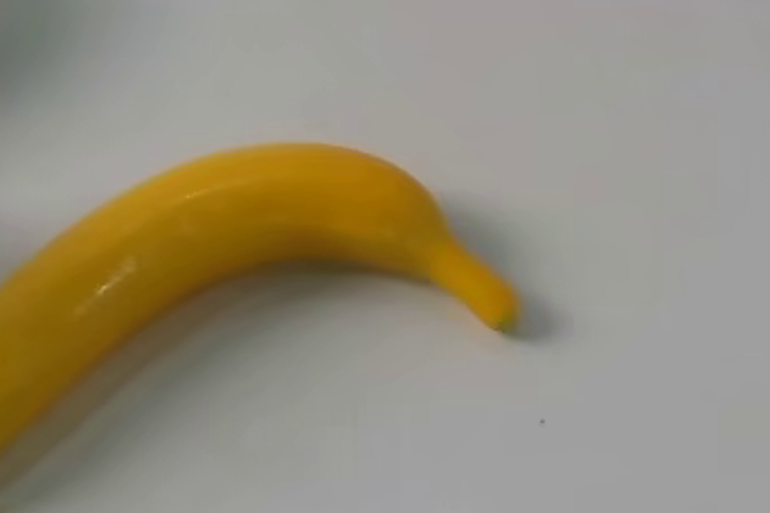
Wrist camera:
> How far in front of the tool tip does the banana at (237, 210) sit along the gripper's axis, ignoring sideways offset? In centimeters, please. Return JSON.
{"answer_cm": 27.8}
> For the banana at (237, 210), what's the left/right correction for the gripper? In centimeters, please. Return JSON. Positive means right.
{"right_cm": -1.0}
